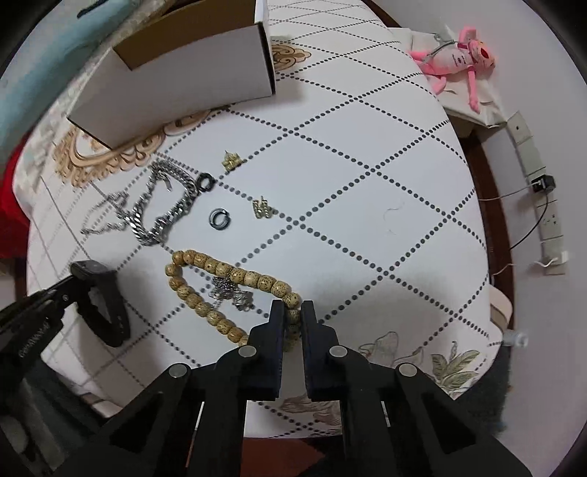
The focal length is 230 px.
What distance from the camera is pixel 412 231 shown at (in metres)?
0.131

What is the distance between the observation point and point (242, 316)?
132mm

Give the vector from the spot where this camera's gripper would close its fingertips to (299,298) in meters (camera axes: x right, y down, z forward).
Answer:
(0.003, -0.008, 0.002)

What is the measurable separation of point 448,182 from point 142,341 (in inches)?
10.18

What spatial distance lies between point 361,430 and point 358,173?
0.455ft

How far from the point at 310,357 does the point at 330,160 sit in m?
0.120

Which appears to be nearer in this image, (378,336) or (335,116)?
(378,336)

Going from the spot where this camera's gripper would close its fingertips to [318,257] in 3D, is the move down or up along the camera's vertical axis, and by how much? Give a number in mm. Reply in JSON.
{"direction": "up", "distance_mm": 32}

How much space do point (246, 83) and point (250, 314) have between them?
0.543 ft

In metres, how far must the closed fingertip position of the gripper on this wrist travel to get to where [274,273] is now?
0.026

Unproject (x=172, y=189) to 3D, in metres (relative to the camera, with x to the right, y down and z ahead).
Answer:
(-0.089, -0.044, 0.147)

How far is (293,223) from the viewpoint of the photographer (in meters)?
0.137

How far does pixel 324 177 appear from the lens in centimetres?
14.0

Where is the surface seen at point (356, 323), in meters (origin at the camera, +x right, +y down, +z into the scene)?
(0.039, 0.045, 0.127)

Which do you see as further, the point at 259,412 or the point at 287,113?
the point at 287,113

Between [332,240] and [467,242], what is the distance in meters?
0.102

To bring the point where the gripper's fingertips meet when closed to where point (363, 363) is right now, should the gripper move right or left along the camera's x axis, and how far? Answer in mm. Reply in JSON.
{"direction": "right", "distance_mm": 24}

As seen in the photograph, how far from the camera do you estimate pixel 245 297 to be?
134 mm

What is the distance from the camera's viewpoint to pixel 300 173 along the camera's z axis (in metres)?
0.141

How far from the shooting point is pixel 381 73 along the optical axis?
14.9 cm

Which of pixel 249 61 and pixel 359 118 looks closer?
pixel 249 61

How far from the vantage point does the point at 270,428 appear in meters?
0.121

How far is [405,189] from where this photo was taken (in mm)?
134

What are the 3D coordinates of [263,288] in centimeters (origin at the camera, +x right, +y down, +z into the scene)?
(-1.7, 2.3, 13.1)

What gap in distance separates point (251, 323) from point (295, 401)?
6.1cm
